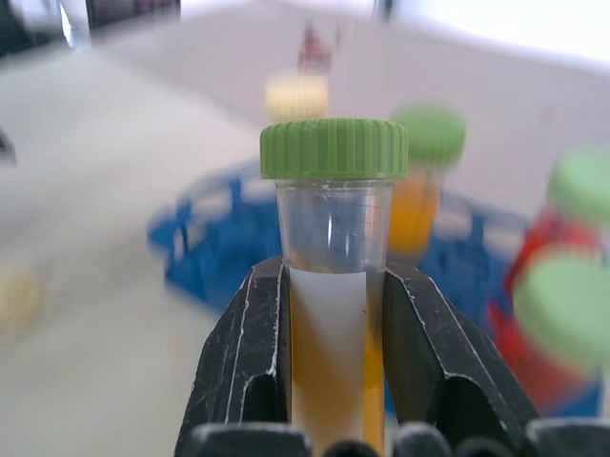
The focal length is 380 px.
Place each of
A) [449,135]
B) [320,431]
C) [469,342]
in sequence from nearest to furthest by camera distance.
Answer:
[469,342] < [320,431] < [449,135]

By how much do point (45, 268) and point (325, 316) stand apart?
255mm

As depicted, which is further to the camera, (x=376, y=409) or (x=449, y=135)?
(x=449, y=135)

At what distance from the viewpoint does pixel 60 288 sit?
0.248m

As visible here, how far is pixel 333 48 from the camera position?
0.542 m

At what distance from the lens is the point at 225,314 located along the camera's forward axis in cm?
6.9

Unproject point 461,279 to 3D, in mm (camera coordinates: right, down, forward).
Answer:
(92, 29, 214)

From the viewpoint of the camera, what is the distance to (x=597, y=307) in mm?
110

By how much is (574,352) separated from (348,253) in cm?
8.8

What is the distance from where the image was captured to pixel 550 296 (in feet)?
0.370

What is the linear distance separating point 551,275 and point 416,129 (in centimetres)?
8.2

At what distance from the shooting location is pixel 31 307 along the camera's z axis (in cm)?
23.7

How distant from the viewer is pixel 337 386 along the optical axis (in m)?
0.085

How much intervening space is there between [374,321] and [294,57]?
50.5 cm

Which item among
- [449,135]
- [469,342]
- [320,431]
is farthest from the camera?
[449,135]

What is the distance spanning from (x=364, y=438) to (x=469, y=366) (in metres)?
0.042

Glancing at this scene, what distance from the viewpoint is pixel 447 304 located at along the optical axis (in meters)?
0.071

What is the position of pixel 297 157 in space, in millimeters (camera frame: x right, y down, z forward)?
(0, -14, 75)

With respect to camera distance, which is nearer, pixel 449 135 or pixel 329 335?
pixel 329 335

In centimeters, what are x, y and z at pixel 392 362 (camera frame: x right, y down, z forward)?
(2.0, 2.9, 8.1)

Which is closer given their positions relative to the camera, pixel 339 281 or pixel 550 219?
pixel 339 281

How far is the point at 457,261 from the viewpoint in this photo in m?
0.222
